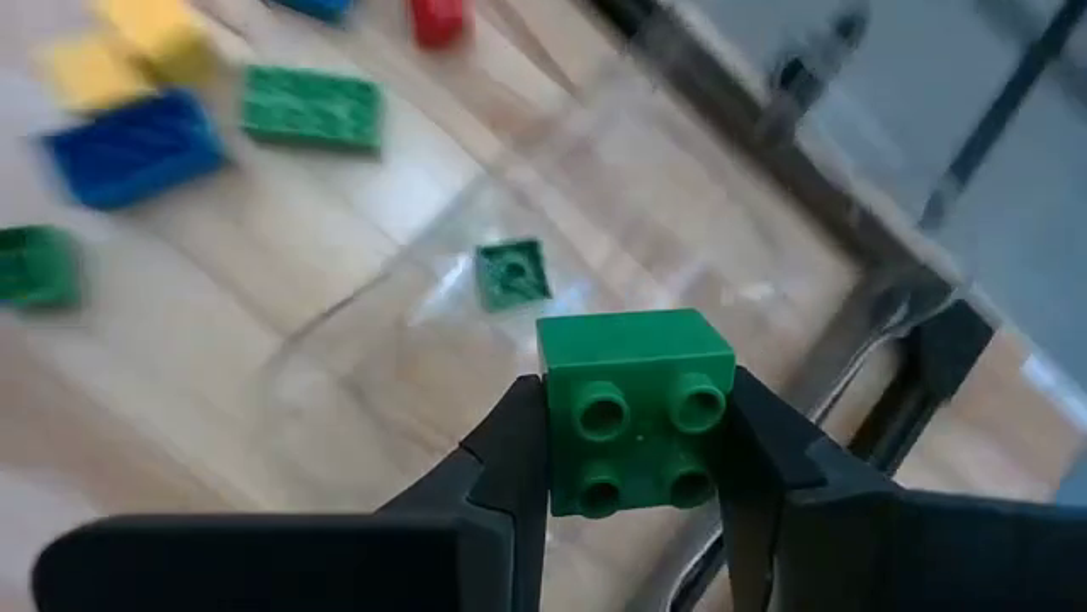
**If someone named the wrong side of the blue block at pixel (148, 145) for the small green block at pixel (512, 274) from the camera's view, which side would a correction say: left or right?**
right

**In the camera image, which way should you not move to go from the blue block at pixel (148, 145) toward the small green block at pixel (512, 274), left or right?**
left

